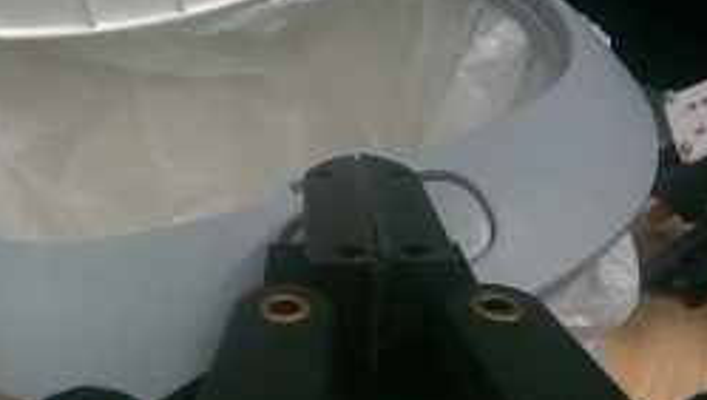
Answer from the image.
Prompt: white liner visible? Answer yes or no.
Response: Yes.

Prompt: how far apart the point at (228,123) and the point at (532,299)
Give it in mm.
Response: 237

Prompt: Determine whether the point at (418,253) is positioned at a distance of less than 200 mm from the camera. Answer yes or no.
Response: Yes.

